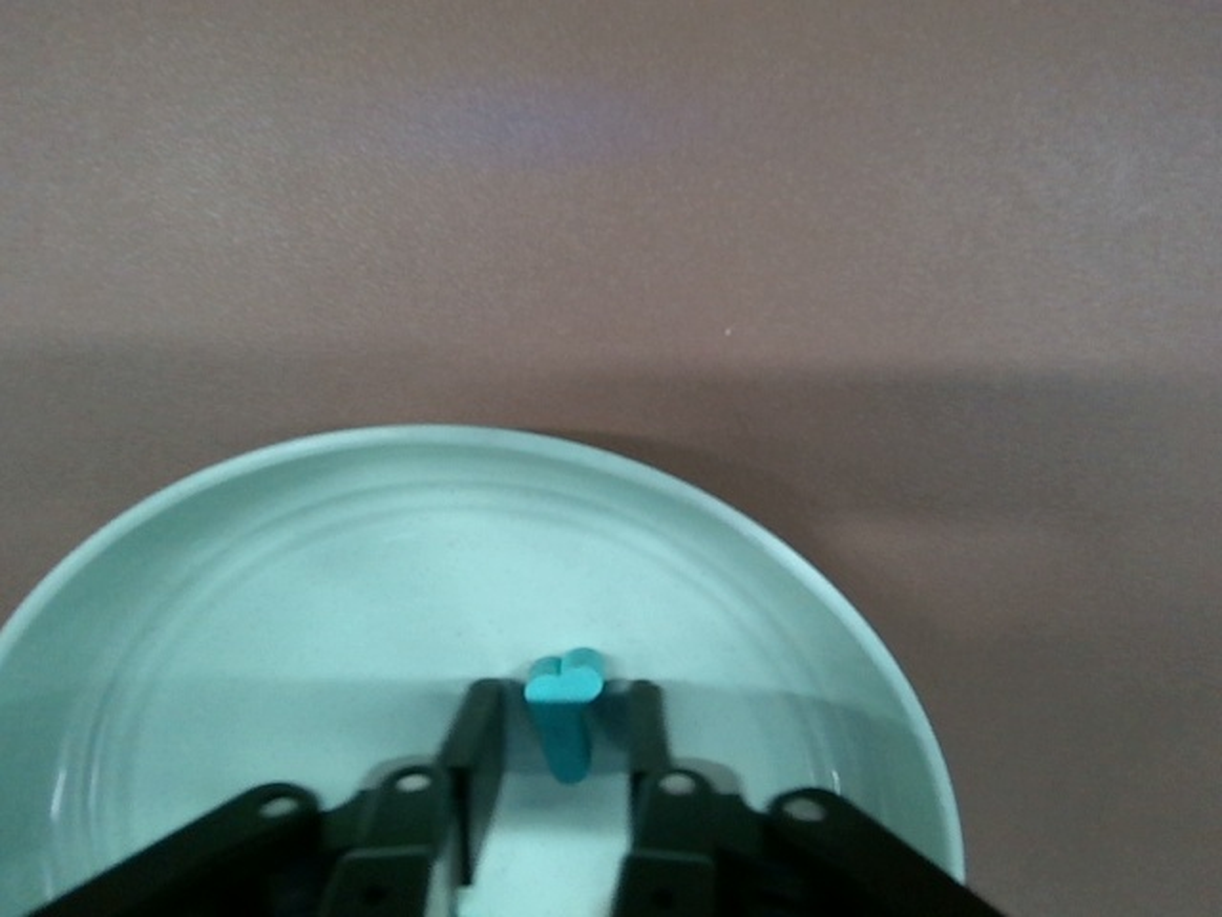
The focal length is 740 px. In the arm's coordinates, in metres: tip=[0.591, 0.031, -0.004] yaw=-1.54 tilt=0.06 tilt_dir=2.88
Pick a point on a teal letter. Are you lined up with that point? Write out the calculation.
Teal letter: pixel (568, 705)
Going straight down, the gripper lands at: (567, 730)
Gap right in the picture ≈ 0.001 m
Gap up in the picture ≈ 0.014 m
Picture right, in the arm's axes = (cos(yaw), sin(yaw)) = (cos(-1.54), sin(-1.54)) = (0.031, -1.000)
Picture up, in the arm's axes = (-sin(yaw), cos(yaw)) = (1.000, 0.031)
Move = gap right × picture right + gap up × picture up = 0.001 × (0.031, -1.000) + 0.014 × (1.000, 0.031) = (0.014, -0.001) m
New position = tip + move = (0.591, 0.031) + (0.014, -0.001) = (0.605, 0.030) m
Length of the move = √(0.014² + (-0.001)²) = 0.014 m
Lined up (within 0.02 m)? 0.014 < 0.02, so yes
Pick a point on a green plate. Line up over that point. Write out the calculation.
Green plate: pixel (230, 574)
Going straight down, the gripper lands at: (567, 730)
Gap right in the picture ≈ -0.066 m
Gap up in the picture ≈ 0.040 m
Picture right, in the arm's axes = (cos(yaw), sin(yaw)) = (cos(-1.54), sin(-1.54)) = (0.031, -1.000)
Picture up, in the arm's axes = (-sin(yaw), cos(yaw)) = (1.000, 0.031)
Move = gap right × picture right + gap up × picture up = -0.066 × (0.031, -1.000) + 0.040 × (1.000, 0.031) = (0.038, 0.067) m
New position = tip + move = (0.591, 0.031) + (0.038, 0.067) = (0.629, 0.098) m
Length of the move = √(0.038² + 0.067²) = 0.077 m
Lined up to begin with (within 0.02 m)? 0.077 ≥ 0.02, so no
